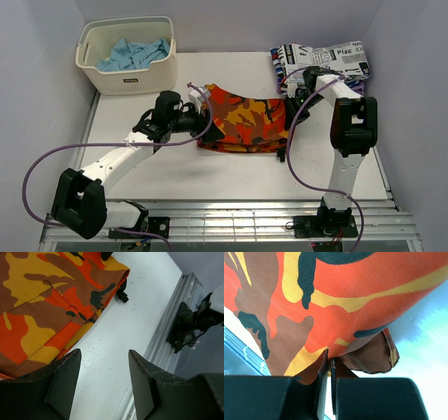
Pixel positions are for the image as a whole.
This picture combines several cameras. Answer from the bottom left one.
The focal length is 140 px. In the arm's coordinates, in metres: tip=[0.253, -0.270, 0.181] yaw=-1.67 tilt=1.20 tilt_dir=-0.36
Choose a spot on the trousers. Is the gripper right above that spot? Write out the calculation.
Trousers: pixel (42, 304)
Spot straight below the gripper: (63, 360)
Error right in the image ≈ -0.057 m
Error up in the image ≈ 0.099 m
Image right, in the arm's axes = (cos(yaw), sin(yaw)) = (cos(-1.67), sin(-1.67)) = (-0.099, -0.995)
Image up, in the arm's axes = (-sin(yaw), cos(yaw)) = (0.995, -0.099)
Move = error right × image right + error up × image up = -0.057 × (-0.099, -0.995) + 0.099 × (0.995, -0.099) = (0.104, 0.047) m
Goal = tip + move = (0.253, -0.270) + (0.104, 0.047) = (0.357, -0.223) m
Length of the move = √(0.104² + 0.047²) = 0.114 m
Lined up (within 0.02 m)? 0.114 ≥ 0.02, so no
